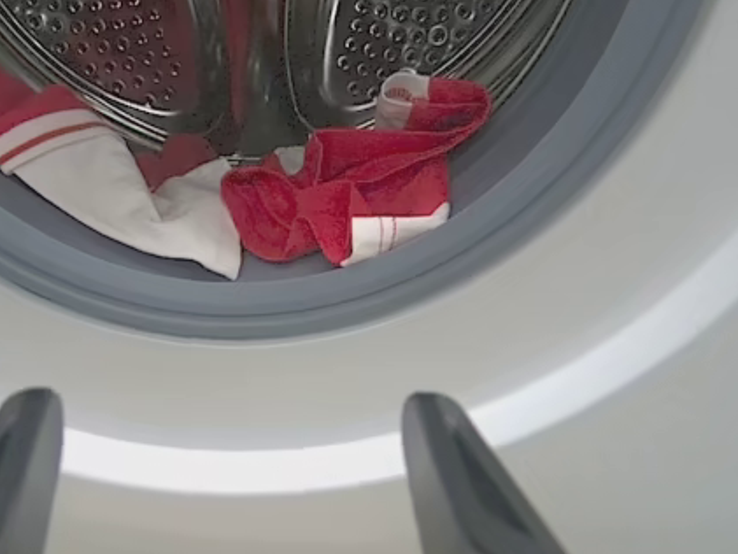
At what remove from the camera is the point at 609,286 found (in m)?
0.341

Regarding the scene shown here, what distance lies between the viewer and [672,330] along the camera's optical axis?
1.162 ft

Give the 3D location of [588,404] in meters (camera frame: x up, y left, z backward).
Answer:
(-0.055, -0.092, -0.377)

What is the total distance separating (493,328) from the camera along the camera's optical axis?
0.355 meters

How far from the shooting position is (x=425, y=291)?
0.355 meters

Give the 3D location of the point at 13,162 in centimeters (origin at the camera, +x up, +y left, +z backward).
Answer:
(4.3, 13.2, -30.8)

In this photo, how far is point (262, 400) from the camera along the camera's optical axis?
37.0 centimetres

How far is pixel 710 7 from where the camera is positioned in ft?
0.968

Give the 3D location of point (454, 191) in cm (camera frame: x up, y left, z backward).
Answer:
(3.1, -3.1, -33.2)

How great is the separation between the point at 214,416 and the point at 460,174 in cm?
14.9

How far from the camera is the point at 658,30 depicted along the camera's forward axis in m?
0.298

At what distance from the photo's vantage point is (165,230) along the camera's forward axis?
0.337m

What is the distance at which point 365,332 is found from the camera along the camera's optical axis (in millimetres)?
358
